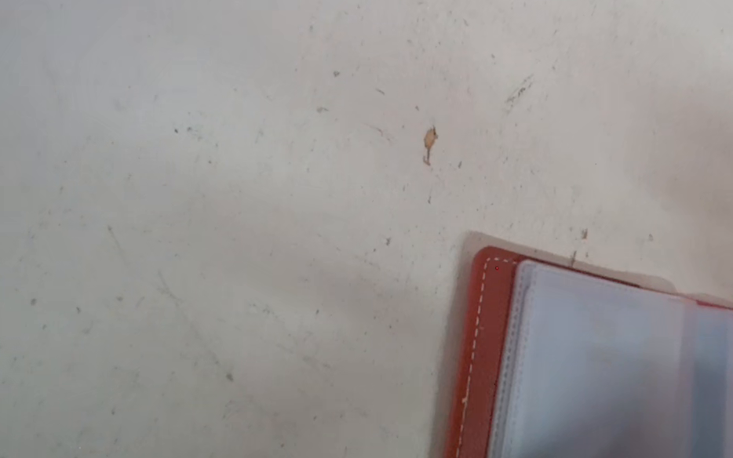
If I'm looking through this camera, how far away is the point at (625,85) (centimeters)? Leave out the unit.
16.9

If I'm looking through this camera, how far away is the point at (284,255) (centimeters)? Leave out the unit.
14.4

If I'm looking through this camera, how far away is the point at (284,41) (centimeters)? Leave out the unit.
15.3

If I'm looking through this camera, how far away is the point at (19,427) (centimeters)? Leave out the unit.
13.0

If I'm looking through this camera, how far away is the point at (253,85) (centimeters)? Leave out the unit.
15.0

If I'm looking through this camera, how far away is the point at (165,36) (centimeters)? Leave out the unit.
14.9

